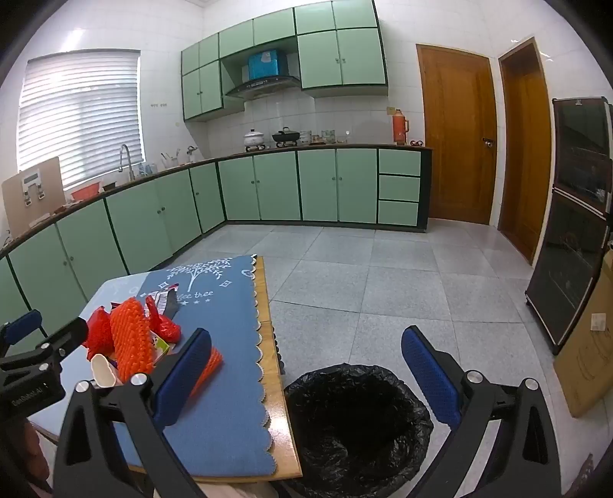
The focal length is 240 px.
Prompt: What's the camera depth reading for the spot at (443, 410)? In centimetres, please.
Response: 6.5 cm

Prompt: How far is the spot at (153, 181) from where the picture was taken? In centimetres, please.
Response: 156.0 cm

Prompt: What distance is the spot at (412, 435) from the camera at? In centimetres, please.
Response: 35.3 cm

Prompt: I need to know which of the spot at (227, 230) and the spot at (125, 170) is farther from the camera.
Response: the spot at (227, 230)

